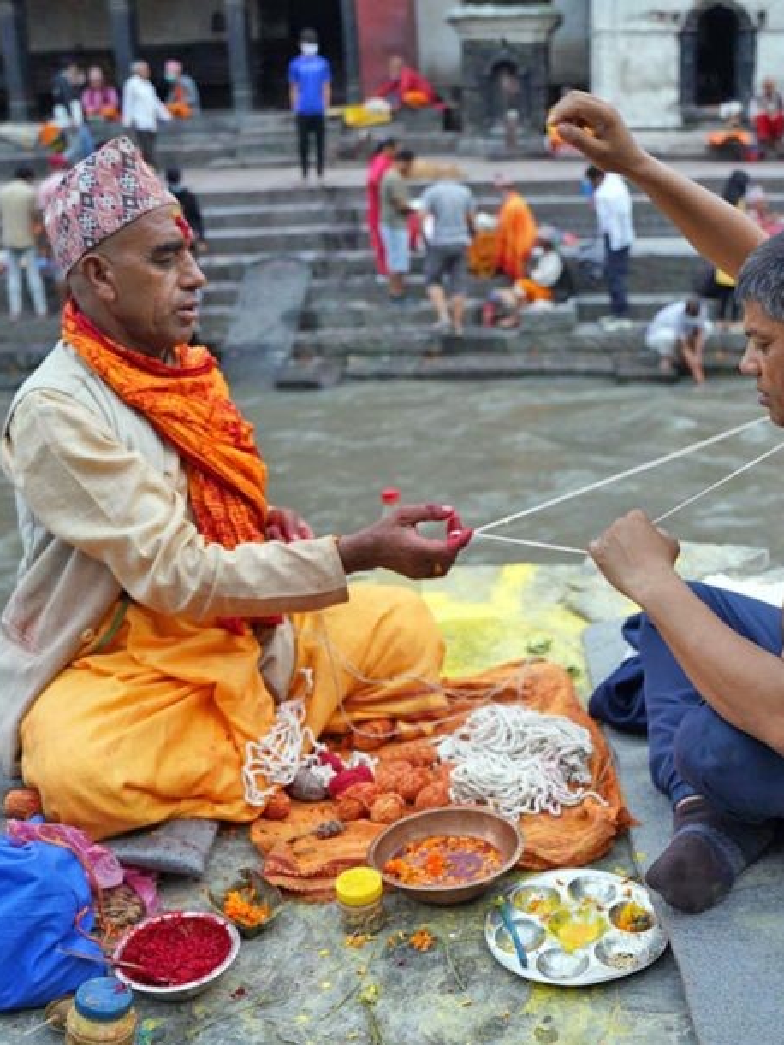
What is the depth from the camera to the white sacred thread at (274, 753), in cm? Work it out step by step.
Edges: (306, 717), (244, 795)
Physical size parallel to the image plane ≈ 27.9 cm
Apparent size = sqrt((306 - 244)^2 + (795 - 717)^2) = 100 px
Focal length ≈ 1210 px
Distance = focal length * physical size / apparent size = 1210 * 27.9 / 100 = 337.6 cm
